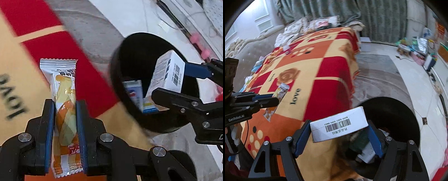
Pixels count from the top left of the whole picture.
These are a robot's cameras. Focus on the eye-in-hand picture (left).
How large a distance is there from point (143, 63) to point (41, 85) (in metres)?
0.272

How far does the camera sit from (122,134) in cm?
21.2

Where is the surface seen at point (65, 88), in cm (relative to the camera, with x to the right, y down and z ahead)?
(-3.1, -0.1, 11.6)

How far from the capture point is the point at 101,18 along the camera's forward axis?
101.7 centimetres

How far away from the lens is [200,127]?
129mm

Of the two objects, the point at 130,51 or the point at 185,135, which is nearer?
the point at 130,51

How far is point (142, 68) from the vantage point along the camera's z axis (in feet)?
1.364

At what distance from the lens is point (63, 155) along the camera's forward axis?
112 mm

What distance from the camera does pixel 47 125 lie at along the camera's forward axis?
8.6cm

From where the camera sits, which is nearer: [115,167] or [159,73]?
[115,167]

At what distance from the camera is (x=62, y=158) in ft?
0.365

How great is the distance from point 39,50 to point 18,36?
0.038 m

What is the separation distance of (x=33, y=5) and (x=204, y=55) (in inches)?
59.00

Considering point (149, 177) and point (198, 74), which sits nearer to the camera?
point (149, 177)

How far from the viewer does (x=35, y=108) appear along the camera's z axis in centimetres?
17.6

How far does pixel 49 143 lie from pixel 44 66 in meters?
0.064

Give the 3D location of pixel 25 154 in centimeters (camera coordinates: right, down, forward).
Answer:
(-3.7, 3.1, 6.9)
